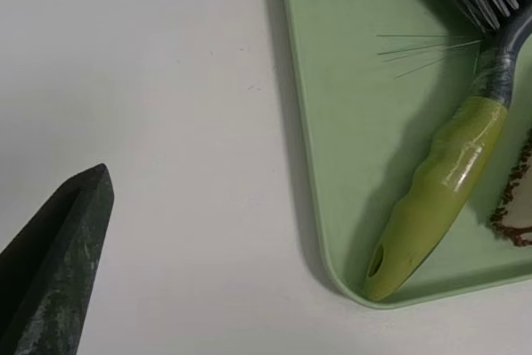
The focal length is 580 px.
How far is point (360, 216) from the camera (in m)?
0.298
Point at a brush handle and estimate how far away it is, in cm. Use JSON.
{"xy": [424, 212], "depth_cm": 27.9}
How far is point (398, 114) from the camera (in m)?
0.306
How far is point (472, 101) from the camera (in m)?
0.292
